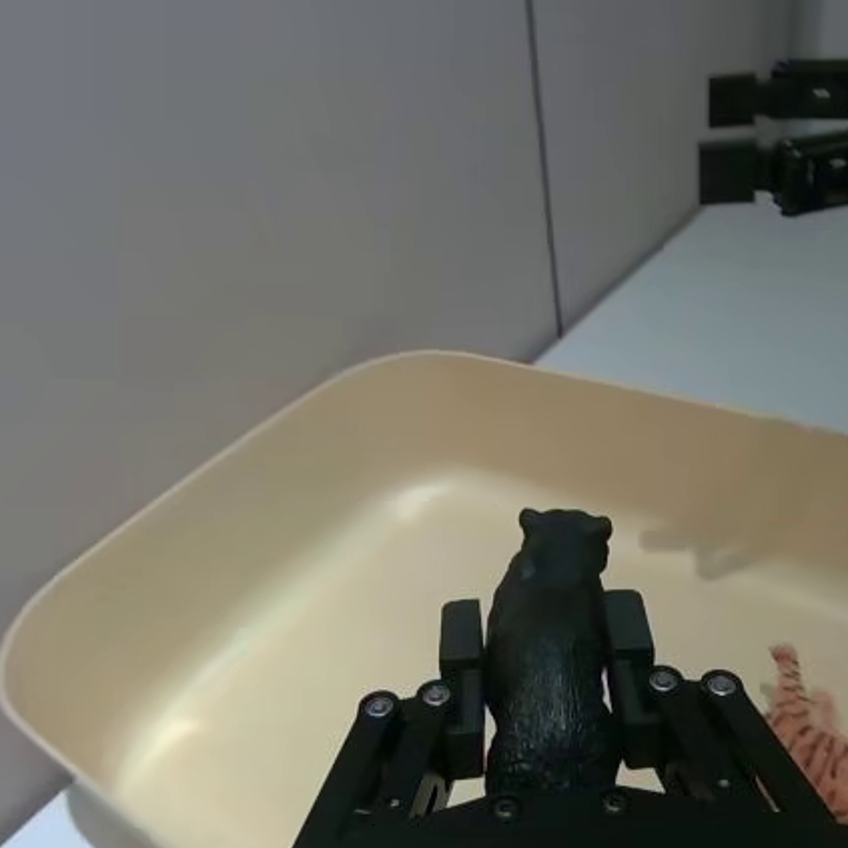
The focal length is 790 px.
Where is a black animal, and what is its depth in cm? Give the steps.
Location: (546, 630)
Edge pixels: (486, 651), (604, 651)
Span in pixels = 604 − 486 = 118 px
Real span ≈ 2.4 cm
Distance from the camera = focal length × real span ÷ span in pixels = 790 × 2.4 ÷ 118 = 16.1 cm
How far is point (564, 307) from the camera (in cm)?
56.7
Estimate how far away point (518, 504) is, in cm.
40.7
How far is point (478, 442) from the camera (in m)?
0.408
